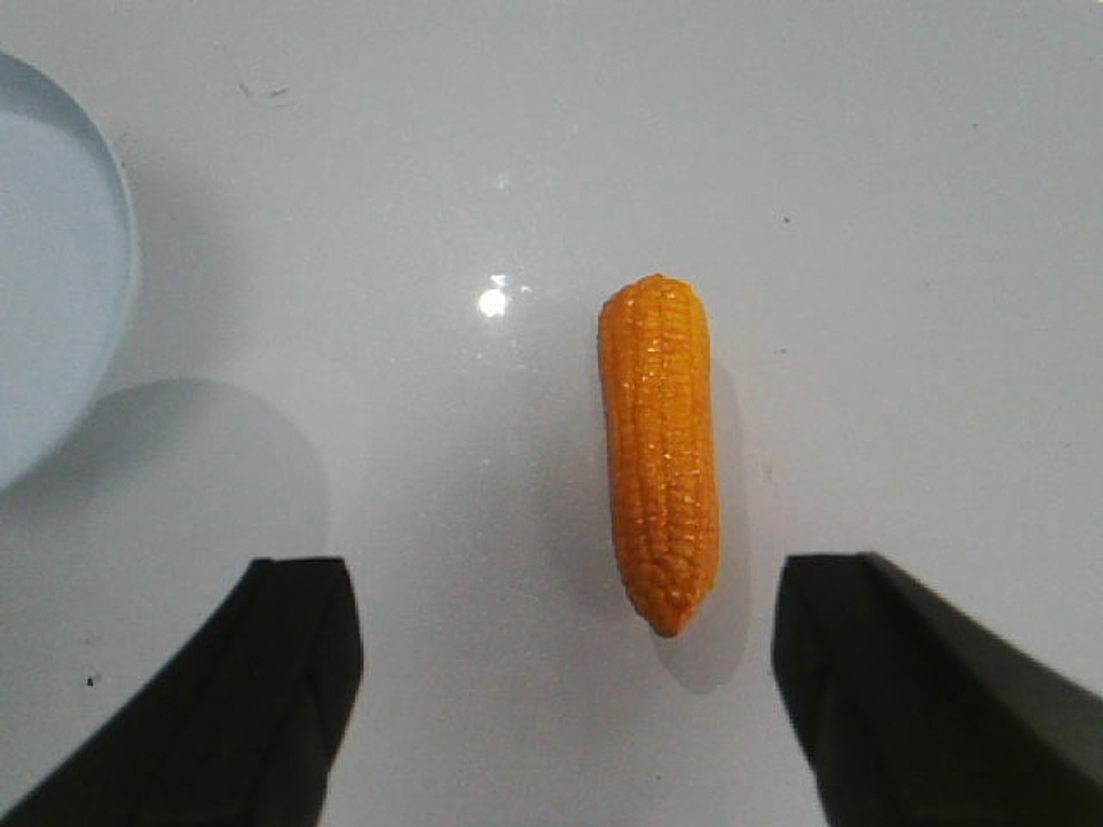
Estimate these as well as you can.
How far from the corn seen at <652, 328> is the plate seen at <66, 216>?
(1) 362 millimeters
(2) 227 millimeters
(2) 227 millimeters
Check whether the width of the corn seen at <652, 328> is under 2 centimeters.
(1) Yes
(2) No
(2) No
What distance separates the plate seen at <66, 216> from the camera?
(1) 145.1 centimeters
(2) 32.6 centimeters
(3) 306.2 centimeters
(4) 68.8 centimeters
(2) 32.6 centimeters
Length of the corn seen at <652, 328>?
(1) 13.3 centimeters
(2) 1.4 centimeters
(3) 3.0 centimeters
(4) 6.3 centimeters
(1) 13.3 centimeters
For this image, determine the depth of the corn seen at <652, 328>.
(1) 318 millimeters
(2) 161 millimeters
(1) 318 millimeters
